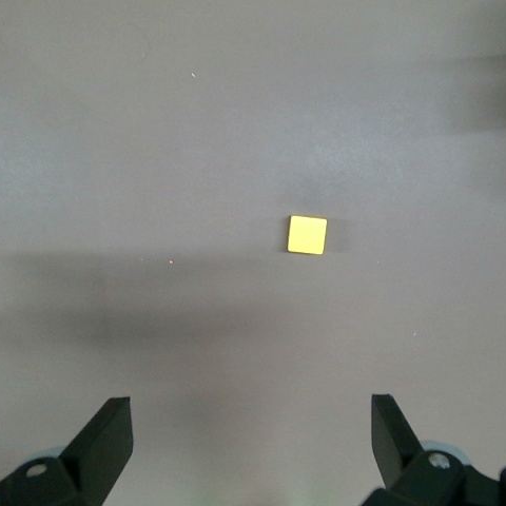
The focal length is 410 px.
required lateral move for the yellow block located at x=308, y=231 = Right.
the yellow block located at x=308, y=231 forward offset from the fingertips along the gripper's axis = 16.5 inches.
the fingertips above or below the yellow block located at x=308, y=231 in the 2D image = Below.
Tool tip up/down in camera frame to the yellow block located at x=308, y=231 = Up.
